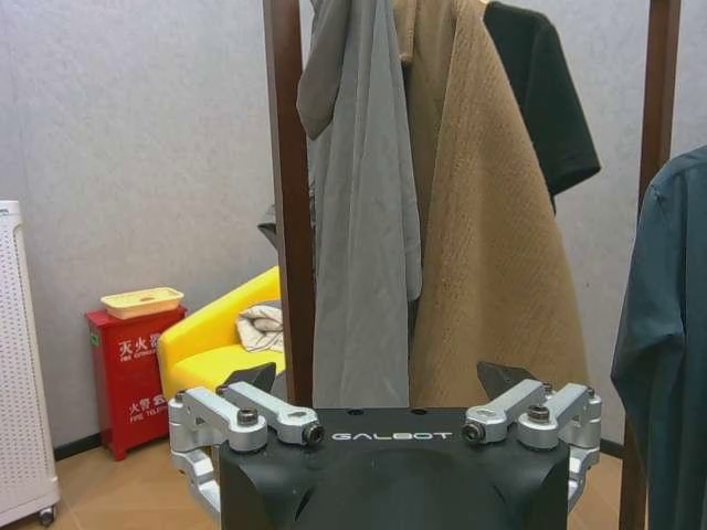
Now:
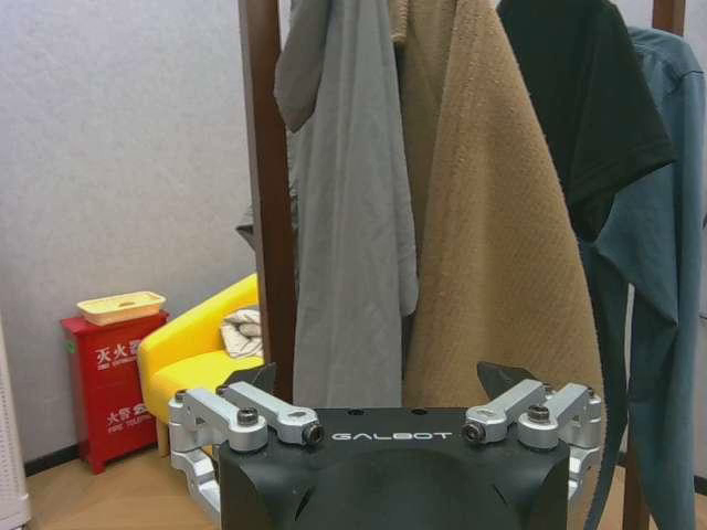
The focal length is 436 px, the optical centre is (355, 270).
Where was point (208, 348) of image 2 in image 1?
[224, 342]
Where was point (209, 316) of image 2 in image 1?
[226, 311]
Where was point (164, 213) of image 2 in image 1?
[182, 212]
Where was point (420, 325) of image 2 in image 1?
[424, 308]
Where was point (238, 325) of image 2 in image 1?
[252, 320]
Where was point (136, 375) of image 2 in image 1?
[156, 368]
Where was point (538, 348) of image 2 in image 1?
[527, 328]
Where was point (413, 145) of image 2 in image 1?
[419, 151]
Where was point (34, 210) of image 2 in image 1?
[61, 209]
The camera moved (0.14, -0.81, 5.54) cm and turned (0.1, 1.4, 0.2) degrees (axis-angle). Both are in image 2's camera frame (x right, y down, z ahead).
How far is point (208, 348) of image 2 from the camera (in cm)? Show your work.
Match in image 1: (224, 342)
Lens distortion: small
With the camera's turn undone = (224, 342) rotated by (-0.1, -1.4, -0.2) degrees = (213, 344)
Parallax in x = 213 − 208 = 5 px, too small to triangulate
Estimated depth ≈ 182.9 cm
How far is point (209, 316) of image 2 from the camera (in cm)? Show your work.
Match in image 1: (226, 311)
Lens distortion: small
With the camera's turn undone = (226, 311) rotated by (-0.1, -1.4, -0.2) degrees = (214, 313)
Parallax in x = 214 − 209 = 5 px, too small to triangulate
Estimated depth ≈ 183.4 cm
